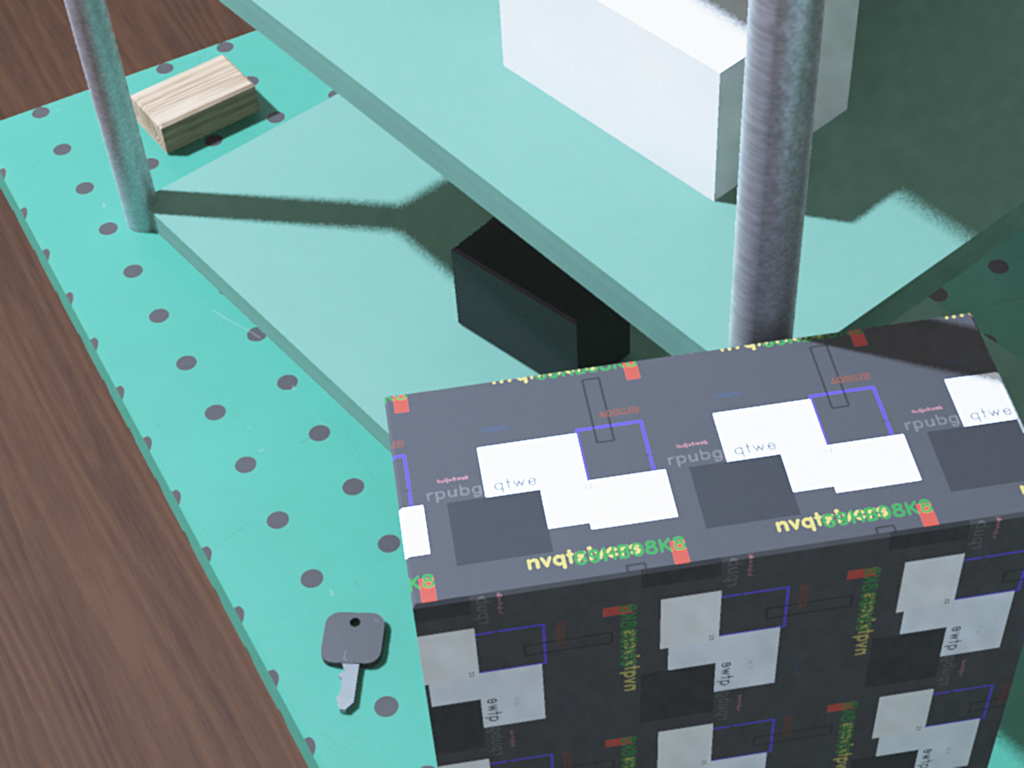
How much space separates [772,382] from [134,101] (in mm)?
496

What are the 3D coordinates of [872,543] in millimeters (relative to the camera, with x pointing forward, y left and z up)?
(391, -79, -35)

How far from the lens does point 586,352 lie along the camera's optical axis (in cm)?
68.6

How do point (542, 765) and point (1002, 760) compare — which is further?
point (1002, 760)

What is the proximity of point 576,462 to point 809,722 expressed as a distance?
95 millimetres

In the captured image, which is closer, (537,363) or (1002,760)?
(1002,760)

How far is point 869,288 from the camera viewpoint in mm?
482

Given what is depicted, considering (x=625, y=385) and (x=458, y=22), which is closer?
(x=625, y=385)

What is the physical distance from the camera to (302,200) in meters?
0.79

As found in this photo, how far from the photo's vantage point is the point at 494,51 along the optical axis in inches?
22.05

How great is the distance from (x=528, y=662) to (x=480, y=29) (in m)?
0.24

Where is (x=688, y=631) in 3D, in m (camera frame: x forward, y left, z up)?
(0.405, -0.040, -0.056)

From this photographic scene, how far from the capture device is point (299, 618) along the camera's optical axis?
25.67 inches

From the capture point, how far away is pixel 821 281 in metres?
0.48

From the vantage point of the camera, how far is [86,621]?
1759 millimetres

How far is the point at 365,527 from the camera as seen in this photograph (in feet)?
2.23

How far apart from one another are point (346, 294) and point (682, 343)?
11.56 inches
